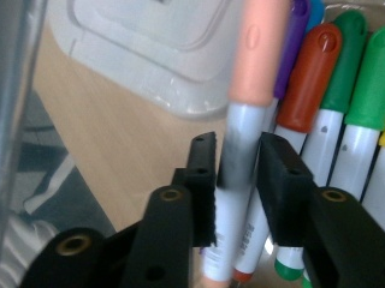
What distance is pixel x=371, y=176 from the camera at? [mm] Leave out the unit.
117
Distance of the peach-capped marker near x=243, y=120 from the lens? [mm] Leave out the unit.
91
What is the Euclidean distance between the peach-capped marker near x=243, y=120 and pixel x=373, y=59? [mm] Leave out the unit.
73
By how much does the camera's distance to pixel x=54, y=90 exceed its distance to pixel x=200, y=188? [mm] Leave out the unit.
143
